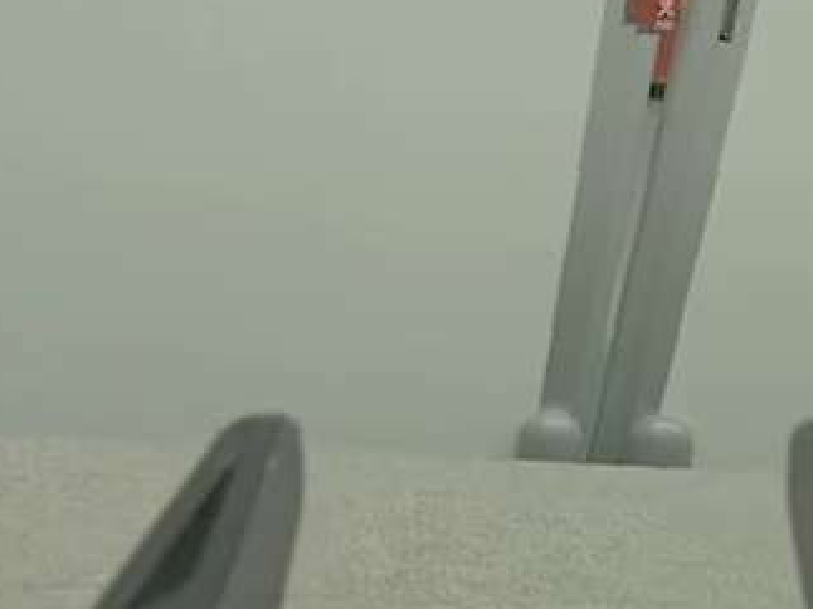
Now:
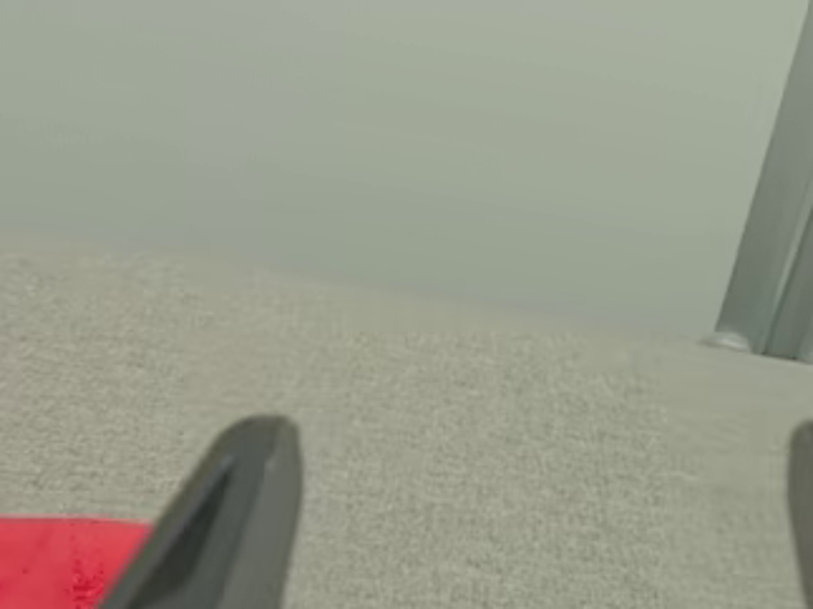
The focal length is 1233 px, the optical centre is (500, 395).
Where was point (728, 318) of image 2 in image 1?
[552, 393]
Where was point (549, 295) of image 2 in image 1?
[353, 389]
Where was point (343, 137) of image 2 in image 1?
[97, 238]
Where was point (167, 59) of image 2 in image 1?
out of view
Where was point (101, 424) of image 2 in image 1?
out of view
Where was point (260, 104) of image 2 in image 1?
out of view
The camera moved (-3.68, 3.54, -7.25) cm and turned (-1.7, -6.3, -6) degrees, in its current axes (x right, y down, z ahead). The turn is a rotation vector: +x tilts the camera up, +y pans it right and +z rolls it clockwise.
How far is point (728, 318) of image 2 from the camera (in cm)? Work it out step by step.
Match in image 1: (552, 393)
Lens distortion: small
Corrected for the turn = (552, 393) rotated by (1.7, 6.3, 6) degrees = (691, 369)
Disparity in y = 369 − 318 = 51 px
Pixels from centre = 369 − 395 = -26 px
Depth = (focal length × move down − pixels from centre × move ahead) / disparity = (1233 × 3.54 − (-26) × (-7.25)) / 51 = (4364.82 − 188.5) / 51 = 4176.32 / 51 = 81.9 cm
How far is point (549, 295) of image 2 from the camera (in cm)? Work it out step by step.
Match in image 1: (353, 389)
Lens distortion: small
Corrected for the turn = (353, 389) rotated by (1.7, 6.3, 6) degrees = (492, 344)
Disparity in x = 492 − 549 = -57 px
Pixels from centre = 492 − 500 = -8 px
Depth = (focal length × move right − pixels from centre × move ahead) / disparity = (1233 × (-3.68) − (-8) × (-7.25)) / (-57) = (-4537.44 − 58) / (-57) = -4595.44 / (-57) = 80.6 cm
